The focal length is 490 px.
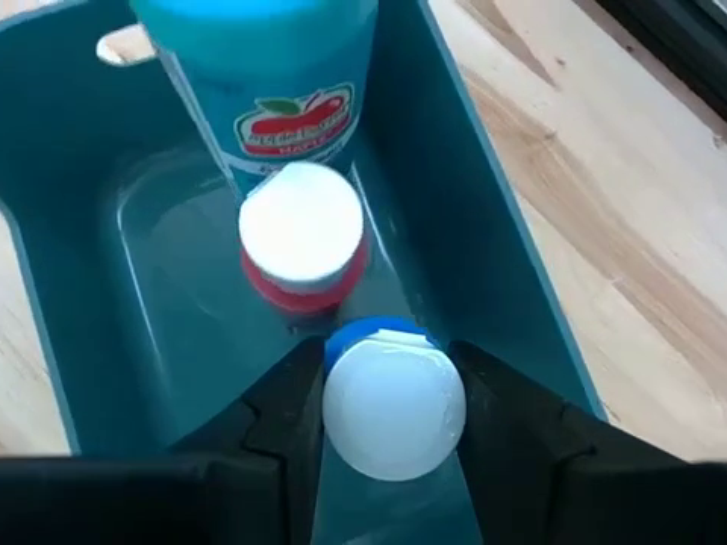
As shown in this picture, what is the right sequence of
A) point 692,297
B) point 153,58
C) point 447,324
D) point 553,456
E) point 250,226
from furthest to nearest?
point 692,297 > point 447,324 > point 153,58 > point 250,226 > point 553,456

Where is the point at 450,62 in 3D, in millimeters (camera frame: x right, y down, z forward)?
(24, -57, 135)

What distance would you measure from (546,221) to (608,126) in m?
0.055

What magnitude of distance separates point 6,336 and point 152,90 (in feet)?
0.383

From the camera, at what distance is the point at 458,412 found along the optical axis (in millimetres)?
89

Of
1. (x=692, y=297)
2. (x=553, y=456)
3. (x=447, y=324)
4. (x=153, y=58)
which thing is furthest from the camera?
(x=692, y=297)

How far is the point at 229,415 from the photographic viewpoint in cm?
6.9

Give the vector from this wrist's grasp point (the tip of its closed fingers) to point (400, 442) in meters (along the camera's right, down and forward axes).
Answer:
(0.001, 0.011, -0.024)

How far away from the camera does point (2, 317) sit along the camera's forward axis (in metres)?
0.193

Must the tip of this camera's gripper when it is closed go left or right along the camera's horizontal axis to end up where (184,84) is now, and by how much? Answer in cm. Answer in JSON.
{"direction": "left", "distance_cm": 4.2}

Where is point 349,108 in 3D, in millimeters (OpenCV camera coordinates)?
(-3, -38, 114)

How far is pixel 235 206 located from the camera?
0.678 feet

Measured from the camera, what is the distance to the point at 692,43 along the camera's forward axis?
0.718 feet

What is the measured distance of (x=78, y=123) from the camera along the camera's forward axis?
0.544 ft

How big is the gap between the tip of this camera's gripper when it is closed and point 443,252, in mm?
80

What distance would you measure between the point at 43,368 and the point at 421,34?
0.617 ft

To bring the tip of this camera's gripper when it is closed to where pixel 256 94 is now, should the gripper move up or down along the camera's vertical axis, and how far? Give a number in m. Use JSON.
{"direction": "up", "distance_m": 0.053}

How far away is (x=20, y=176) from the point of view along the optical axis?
15.6 centimetres

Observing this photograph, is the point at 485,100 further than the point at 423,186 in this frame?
Yes

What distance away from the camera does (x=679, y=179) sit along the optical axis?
0.743 ft

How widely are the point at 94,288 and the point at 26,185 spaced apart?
0.043 m

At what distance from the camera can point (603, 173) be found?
0.736 ft

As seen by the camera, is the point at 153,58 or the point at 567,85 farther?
the point at 567,85

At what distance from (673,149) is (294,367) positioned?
22.1cm

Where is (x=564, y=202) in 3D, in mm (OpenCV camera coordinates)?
(88, -31, 221)

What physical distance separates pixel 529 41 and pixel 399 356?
201 mm
